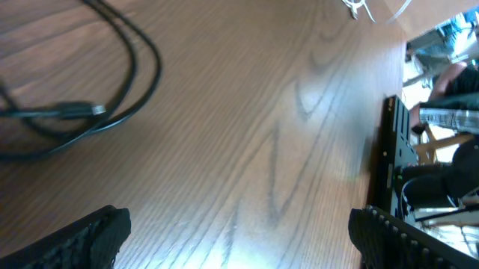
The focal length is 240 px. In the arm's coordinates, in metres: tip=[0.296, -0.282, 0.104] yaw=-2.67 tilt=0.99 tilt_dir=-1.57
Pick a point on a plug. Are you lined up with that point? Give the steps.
Plug: pixel (78, 110)
Spot straight below the gripper: (154, 224)
Gap right in the picture ~ -0.064 m
Gap up in the picture ~ 0.072 m
Picture right, in the arm's axes = (cos(yaw), sin(yaw)) = (cos(-2.67), sin(-2.67)) = (-0.891, -0.454)
Picture up, in the arm's axes = (-sin(yaw), cos(yaw)) = (0.454, -0.891)
Move = gap right * picture right + gap up * picture up = -0.064 * (-0.891, -0.454) + 0.072 * (0.454, -0.891) = (0.090, -0.035) m
Target = tip + move = (0.296, -0.282) + (0.090, -0.035) = (0.386, -0.317) m
Length of the move = sqrt(0.090**2 + (-0.035)**2) = 0.097 m
Lined up (within 0.02 m)? 0.097 >= 0.02, so no
